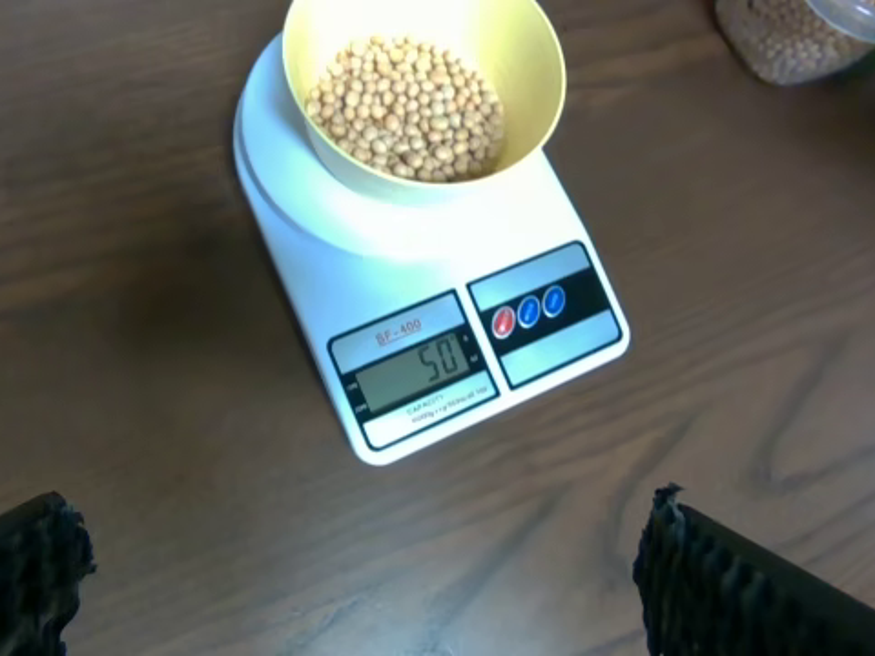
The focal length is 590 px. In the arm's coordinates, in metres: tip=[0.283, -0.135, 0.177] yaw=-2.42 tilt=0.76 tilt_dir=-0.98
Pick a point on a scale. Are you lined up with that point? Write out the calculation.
Scale: at (454, 299)
Spot straight below the gripper: (313, 520)
Offset right in the image ≈ 0.062 m
Offset up in the image ≈ 0.100 m
Image right, in the arm's axes = (cos(yaw), sin(yaw)) = (cos(-2.42), sin(-2.42)) = (-0.751, -0.661)
Image up, in the arm's axes = (-sin(yaw), cos(yaw)) = (0.661, -0.751)
Move = offset right × image right + offset up × image up = 0.062 × (-0.751, -0.661) + 0.100 × (0.661, -0.751) = (0.020, -0.116) m
Target = tip + move = (0.283, -0.135) + (0.020, -0.116) = (0.303, -0.251) m
Distance to move = √(0.020² + (-0.116)²) = 0.118 m
Lined up (within 0.02 m)? 0.118 ≥ 0.02, so no
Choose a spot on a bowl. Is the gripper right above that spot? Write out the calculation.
Bowl: at (498, 33)
Spot straight below the gripper: (313, 520)
Offset right in the image ≈ 0.074 m
Offset up in the image ≈ 0.216 m
Image right, in the arm's axes = (cos(yaw), sin(yaw)) = (cos(-2.42), sin(-2.42)) = (-0.751, -0.661)
Image up, in the arm's axes = (-sin(yaw), cos(yaw)) = (0.661, -0.751)
Move = offset right × image right + offset up × image up = 0.074 × (-0.751, -0.661) + 0.216 × (0.661, -0.751) = (0.087, -0.211) m
Target = tip + move = (0.283, -0.135) + (0.087, -0.211) = (0.370, -0.346) m
Distance to move = √(0.087² + (-0.211)²) = 0.228 m
Lined up (within 0.02 m)? 0.228 ≥ 0.02, so no
